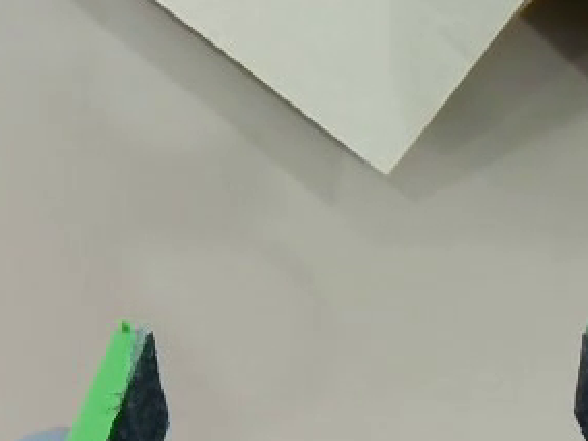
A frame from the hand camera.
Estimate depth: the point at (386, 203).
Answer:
approx. 0.388m
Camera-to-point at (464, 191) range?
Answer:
approx. 0.390m
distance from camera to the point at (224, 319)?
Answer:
approx. 0.382m
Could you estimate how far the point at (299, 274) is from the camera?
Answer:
approx. 0.385m
